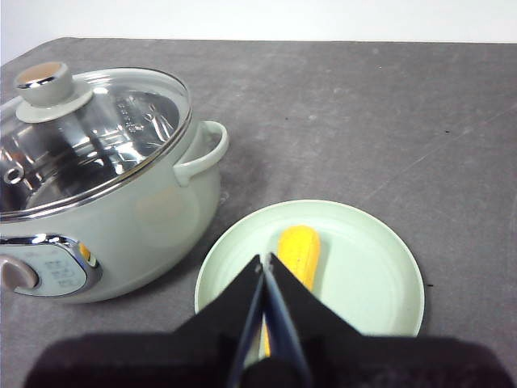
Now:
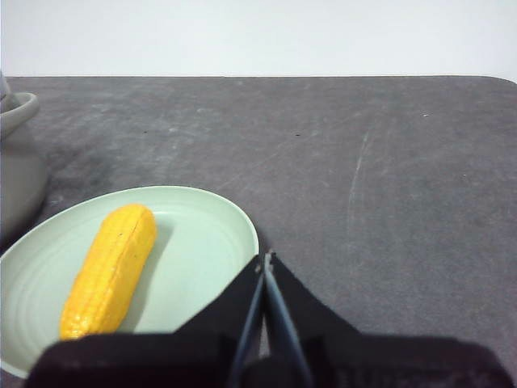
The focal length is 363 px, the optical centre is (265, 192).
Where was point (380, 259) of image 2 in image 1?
out of view
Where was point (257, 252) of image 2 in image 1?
[422, 293]
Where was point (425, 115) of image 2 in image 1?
out of view
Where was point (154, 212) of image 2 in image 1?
[313, 225]
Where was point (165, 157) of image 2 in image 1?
[310, 153]
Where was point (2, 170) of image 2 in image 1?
[200, 192]
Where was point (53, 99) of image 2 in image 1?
[196, 72]
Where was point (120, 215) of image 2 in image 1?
[294, 237]
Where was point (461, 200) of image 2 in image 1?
out of view
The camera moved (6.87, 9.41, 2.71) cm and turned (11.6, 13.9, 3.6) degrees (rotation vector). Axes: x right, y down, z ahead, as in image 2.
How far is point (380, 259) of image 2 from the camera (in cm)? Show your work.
Match in image 1: out of view, so can't triangulate
Depth ≈ 30.0 cm
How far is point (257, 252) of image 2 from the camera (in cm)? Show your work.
Match in image 1: (422, 293)
Lens distortion: small
With the camera's turn undone = (422, 293) rotated by (-11.6, -13.9, -3.6) degrees = (341, 359)
Disparity in y = 359 - 252 = 107 px
Pixels from centre = 359 - 192 = 167 px
Depth = (focal length * move down - pixels from centre * move ahead) / disparity = (363 * 9.41 - 167 * 2.71) / 107 = (3415.83 - 452.57) / 107 = 2963.26 / 107 = 27.7 cm
